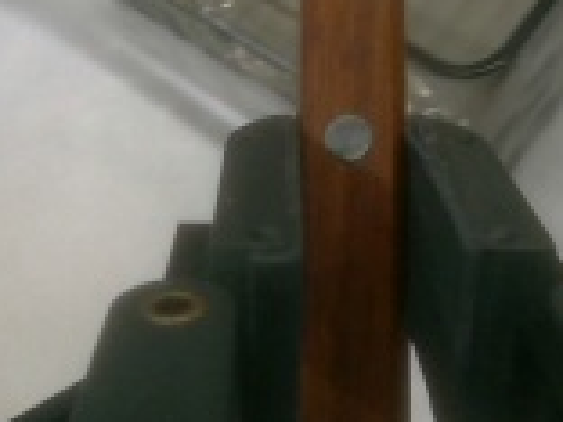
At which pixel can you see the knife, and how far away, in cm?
(351, 19), 8.6 cm

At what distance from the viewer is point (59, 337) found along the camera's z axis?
22.5 cm

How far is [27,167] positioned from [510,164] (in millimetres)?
146

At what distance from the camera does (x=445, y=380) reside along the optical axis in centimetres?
7.8

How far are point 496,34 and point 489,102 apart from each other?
8.6cm

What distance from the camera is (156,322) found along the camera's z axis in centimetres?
6.6

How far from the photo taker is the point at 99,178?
0.789ft

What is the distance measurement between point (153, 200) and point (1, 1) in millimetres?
103

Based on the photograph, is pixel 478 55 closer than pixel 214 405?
No

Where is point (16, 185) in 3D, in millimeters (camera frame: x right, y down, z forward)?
(-83, -8, 246)

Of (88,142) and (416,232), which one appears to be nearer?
(416,232)

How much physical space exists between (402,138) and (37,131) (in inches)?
7.39

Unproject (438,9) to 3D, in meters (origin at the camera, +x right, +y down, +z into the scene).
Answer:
(0.048, -0.062, 0.235)

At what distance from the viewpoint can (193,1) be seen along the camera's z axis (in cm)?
21.6

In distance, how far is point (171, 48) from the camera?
0.829 feet

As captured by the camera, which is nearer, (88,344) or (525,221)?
(525,221)

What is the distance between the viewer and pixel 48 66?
0.853 feet

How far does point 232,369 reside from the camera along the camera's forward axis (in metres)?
0.062
